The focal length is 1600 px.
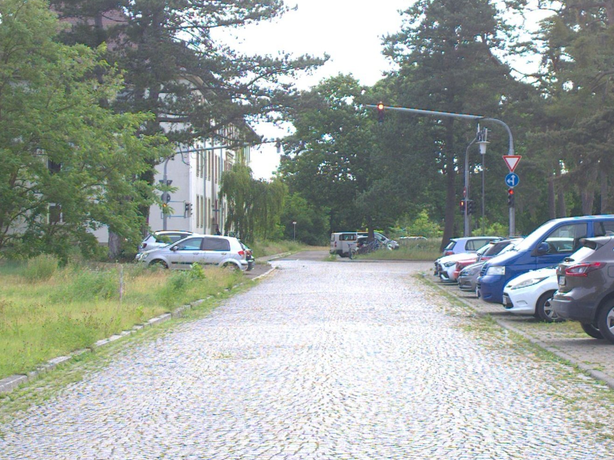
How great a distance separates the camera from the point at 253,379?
17192mm

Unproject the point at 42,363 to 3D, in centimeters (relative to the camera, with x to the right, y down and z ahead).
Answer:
(-301, 152, 1825)

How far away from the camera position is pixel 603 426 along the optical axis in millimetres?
13358

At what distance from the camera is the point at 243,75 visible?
73.3m

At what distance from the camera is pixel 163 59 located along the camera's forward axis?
73177 mm

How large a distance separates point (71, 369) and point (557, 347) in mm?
7865

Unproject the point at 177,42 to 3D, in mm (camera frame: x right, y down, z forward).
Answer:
(-6130, -8797, 75734)

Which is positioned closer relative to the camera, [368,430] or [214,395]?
[368,430]

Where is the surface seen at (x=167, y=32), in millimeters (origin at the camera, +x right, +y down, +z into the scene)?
(-6453, -9055, 74197)

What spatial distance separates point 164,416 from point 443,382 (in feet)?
13.2

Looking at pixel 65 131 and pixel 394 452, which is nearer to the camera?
pixel 394 452

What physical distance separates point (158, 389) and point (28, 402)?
4.34 ft

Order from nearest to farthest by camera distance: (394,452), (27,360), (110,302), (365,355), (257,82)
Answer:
(394,452) → (27,360) → (365,355) → (110,302) → (257,82)

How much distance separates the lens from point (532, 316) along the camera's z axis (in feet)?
96.3

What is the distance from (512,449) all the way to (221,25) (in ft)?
206

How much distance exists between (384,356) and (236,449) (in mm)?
9027

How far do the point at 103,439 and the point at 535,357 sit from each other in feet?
33.2

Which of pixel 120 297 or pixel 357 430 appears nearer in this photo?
pixel 357 430

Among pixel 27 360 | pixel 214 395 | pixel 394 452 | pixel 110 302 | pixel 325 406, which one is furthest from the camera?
pixel 110 302

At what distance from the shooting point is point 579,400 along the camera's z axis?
51.2ft

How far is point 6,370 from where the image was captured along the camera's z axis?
16828mm

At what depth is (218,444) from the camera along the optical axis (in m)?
11.8

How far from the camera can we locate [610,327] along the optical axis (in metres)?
23.1
